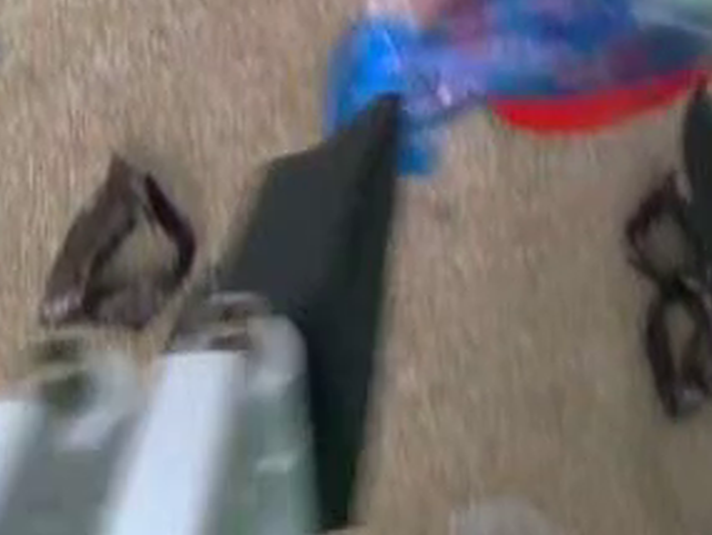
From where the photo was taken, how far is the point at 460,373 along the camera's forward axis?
1.413 feet

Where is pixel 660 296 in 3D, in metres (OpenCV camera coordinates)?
(0.176, 0.013, 0.453)

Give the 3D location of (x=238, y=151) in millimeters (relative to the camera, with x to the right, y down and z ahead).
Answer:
(-58, -45, 424)

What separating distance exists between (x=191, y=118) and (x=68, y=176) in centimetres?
5.9

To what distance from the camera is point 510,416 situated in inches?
17.01

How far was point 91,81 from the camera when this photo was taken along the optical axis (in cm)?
41.5

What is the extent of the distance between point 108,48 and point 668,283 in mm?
317

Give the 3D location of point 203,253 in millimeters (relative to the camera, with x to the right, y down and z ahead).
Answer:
(-73, -6, 415)

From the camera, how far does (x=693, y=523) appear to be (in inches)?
17.48

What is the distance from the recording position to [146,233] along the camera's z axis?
41.1 centimetres

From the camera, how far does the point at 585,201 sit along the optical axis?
17.91 inches

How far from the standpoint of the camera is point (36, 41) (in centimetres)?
41.3

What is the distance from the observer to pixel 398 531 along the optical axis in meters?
0.42

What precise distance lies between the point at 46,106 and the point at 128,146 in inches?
1.56

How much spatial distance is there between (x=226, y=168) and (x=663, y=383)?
25.6 centimetres

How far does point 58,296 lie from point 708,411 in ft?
1.13

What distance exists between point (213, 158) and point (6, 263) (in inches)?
3.86

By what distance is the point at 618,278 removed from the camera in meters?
0.45
